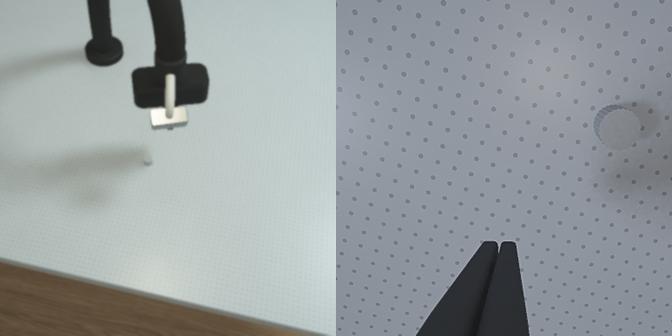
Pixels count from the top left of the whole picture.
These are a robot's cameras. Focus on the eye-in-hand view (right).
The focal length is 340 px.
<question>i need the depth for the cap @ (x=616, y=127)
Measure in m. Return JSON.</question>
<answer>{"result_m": 0.141}</answer>
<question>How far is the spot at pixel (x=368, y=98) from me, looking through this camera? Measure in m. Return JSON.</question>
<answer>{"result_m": 0.162}</answer>
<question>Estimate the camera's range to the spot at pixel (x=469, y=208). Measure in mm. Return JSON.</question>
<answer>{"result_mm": 174}</answer>
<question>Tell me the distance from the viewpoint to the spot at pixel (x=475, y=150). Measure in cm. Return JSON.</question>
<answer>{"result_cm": 16.4}</answer>
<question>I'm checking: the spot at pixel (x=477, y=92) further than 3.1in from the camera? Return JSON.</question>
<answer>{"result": true}</answer>
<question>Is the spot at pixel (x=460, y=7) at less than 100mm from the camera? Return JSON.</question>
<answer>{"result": false}</answer>
